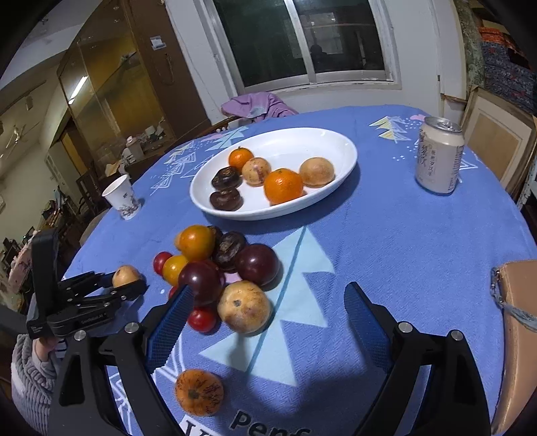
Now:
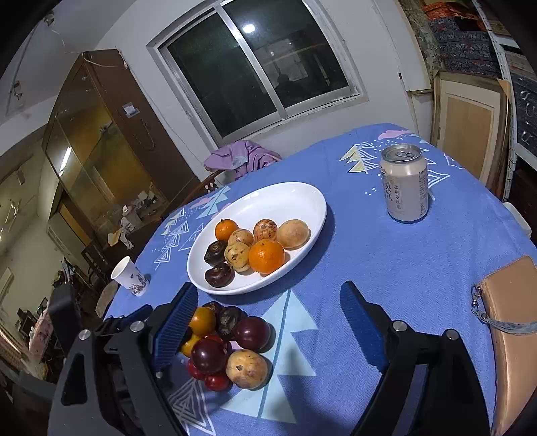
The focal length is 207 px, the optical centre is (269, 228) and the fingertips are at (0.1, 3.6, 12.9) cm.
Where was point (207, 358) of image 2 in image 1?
[199, 284]
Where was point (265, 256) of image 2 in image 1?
[282, 183]
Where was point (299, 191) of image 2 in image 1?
[328, 136]
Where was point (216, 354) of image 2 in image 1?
[210, 283]
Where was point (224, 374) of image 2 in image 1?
[214, 310]
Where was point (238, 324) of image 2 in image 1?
[242, 252]
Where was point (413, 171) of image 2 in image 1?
[452, 142]
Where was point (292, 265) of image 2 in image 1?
[312, 201]
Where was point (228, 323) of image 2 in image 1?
[228, 250]
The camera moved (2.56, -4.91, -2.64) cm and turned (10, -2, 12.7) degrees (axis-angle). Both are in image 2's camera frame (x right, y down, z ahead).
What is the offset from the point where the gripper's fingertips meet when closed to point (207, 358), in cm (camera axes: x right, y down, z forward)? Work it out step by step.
Match in image 1: (199, 284)
Lens distortion: too large to triangulate
Estimated depth ≈ 16.9 cm
Right of the camera ≈ -6.1 cm
Down from the camera ≈ 12.8 cm
From the fingertips = (right, down, depth) - fingertips = (-6.1, 12.8, 16.9) - (0.1, 3.6, 12.9) = (-6.2, 9.2, 4.0) cm
Is that point where the fingertips would close? no
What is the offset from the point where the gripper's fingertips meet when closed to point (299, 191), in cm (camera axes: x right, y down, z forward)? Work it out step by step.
Match in image 1: (328, 136)
Lens distortion: too large to triangulate
Estimated depth ≈ 37.2 cm
Right of the camera ≈ 5.5 cm
Down from the camera ≈ -6.9 cm
From the fingertips = (right, down, depth) - fingertips = (5.5, -6.9, 37.2) - (0.1, 3.6, 12.9) = (5.4, -10.5, 24.3) cm
Is that point where the fingertips would close? no
